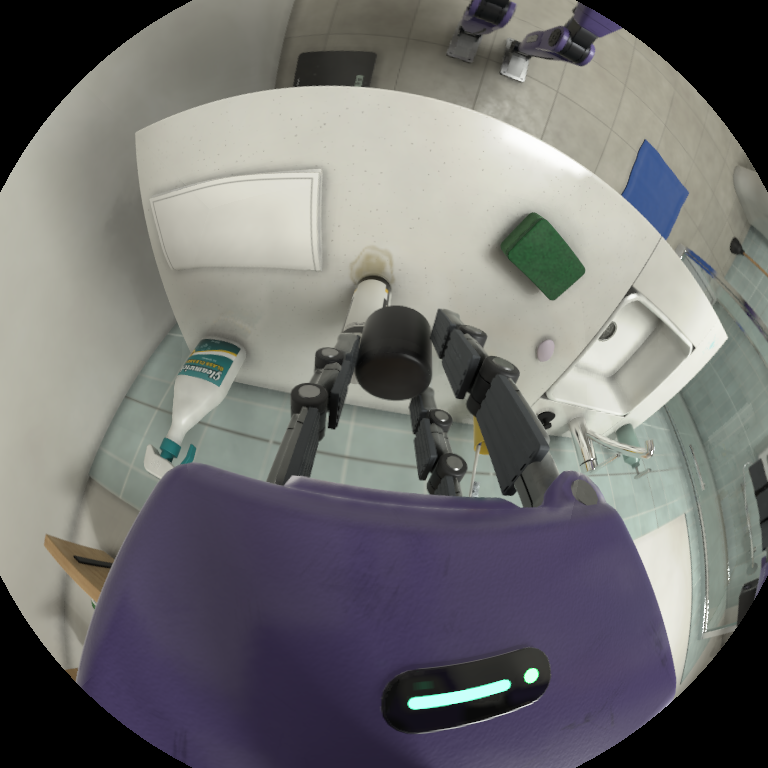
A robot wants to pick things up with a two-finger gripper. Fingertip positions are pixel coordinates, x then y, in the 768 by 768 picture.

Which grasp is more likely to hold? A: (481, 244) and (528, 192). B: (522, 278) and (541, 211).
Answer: B

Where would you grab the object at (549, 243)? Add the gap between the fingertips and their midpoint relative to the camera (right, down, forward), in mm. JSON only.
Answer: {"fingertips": [[518, 276], [564, 231]], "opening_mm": 86, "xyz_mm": [188, -155, 241]}

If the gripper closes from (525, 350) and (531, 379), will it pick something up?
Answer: No

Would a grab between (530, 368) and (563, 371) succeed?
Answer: No

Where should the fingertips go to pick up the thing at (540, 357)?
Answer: [[541, 366], [546, 329]]

